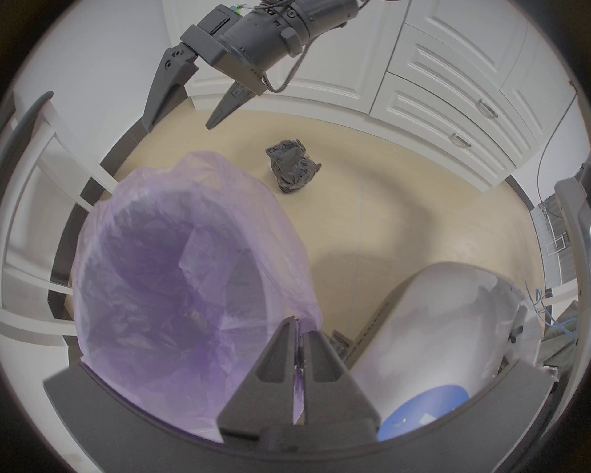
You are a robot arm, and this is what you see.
Depth estimate for the spot at pixel (367, 365), please.
3.9 inches
From where this photo was taken, how far away is the spot at pixel (391, 196)?
17.2 inches
What's the depth to the spot at pixel (395, 222)?
15.9 inches
Find the distance between the spot at pixel (398, 148) and the camera.
21.2 inches
